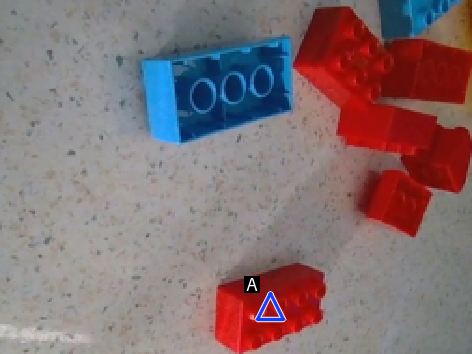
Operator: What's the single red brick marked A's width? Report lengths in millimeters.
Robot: 36
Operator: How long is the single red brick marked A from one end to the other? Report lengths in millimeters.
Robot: 66
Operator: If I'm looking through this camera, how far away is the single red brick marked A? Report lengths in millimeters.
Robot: 250
